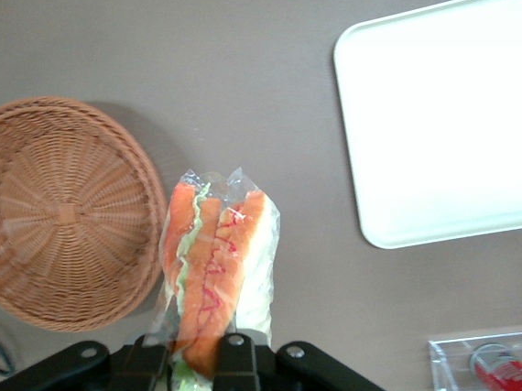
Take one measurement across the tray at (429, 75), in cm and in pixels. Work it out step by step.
Physical span: about 26.6 cm
Edges: (425, 8), (461, 236)
Span in pixels = sqrt((461 - 425)^2 + (236 - 8)^2) = 231 px
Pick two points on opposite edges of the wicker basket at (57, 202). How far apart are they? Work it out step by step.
Physical span: about 28.9 cm
Edges: (44, 327), (65, 99)
Span in pixels = sqrt((65 - 44)^2 + (327 - 99)^2) = 229 px
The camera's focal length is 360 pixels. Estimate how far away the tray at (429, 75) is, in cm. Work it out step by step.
Distance from the camera = focal length * physical span / span in pixels = 360 * 26.6 / 231 = 41.5 cm
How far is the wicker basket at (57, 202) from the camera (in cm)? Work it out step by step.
Distance from the camera = focal length * physical span / span in pixels = 360 * 28.9 / 229 = 45.4 cm
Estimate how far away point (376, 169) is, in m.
0.425
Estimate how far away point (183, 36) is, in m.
0.432
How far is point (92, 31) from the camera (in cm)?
44.4
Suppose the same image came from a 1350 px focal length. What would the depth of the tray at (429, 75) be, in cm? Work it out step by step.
Distance from the camera = focal length * physical span / span in pixels = 1350 * 26.6 / 231 = 155.5 cm
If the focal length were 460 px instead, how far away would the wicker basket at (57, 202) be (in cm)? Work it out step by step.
Distance from the camera = focal length * physical span / span in pixels = 460 * 28.9 / 229 = 58.1 cm
